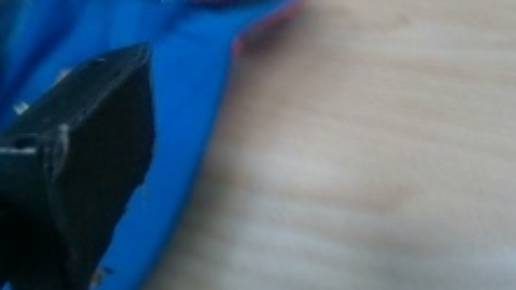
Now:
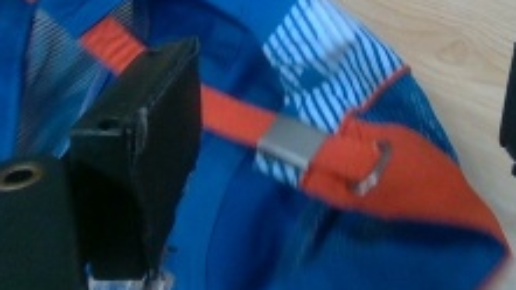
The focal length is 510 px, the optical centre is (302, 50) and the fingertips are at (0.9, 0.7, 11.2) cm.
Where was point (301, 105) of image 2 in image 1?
out of view
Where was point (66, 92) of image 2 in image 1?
[17, 1]
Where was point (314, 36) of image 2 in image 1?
out of view
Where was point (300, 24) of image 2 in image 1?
out of view
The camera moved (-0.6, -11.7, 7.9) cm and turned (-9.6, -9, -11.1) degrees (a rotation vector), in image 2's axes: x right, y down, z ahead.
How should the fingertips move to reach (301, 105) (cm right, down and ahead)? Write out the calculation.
In image 1: out of view, so can't triangulate
Estimated depth ~ 17.8 cm
Right of the camera = (x - centre x) * depth / focal length = (301 - 302) * 17.8 / 510 = 0.0 cm
Down from the camera = (y - centre y) * depth / focal length = (105 - 50) * 17.8 / 510 = 1.9 cm
Offset = (right, down, depth) - fingertips = (0.0, 1.9, 17.8) - (0.9, 0.7, 11.2) = (-0.9, 1.2, 6.6) cm
Between the fingers? no
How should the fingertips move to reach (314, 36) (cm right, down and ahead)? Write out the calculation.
In image 1: out of view, so can't triangulate
Estimated depth ~ 18.0 cm
Right of the camera = (x - centre x) * depth / focal length = (314 - 302) * 18.0 / 510 = 0.4 cm
Down from the camera = (y - centre y) * depth / focal length = (36 - 50) * 18.0 / 510 = -0.5 cm
Offset = (right, down, depth) - fingertips = (0.4, -0.5, 18.0) - (0.9, 0.7, 11.2) = (-0.5, -1.2, 6.8) cm
Between the fingers? no
